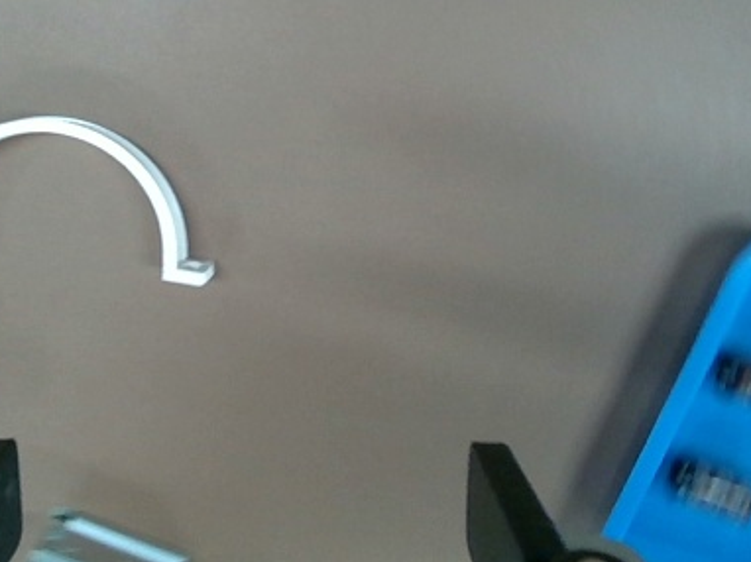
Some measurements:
Prompt: For the next grasp on the white curved clip near (181, 270), shift left or shift right?
[a] right
[b] left
Response: [b] left

Prompt: Along the approach vector, what's the offset from the TCP to the white curved clip near (181, 270)?
[a] 27.7 inches
[b] 18.1 inches
[c] 11.8 inches
[d] 42.5 inches
Response: [c] 11.8 inches

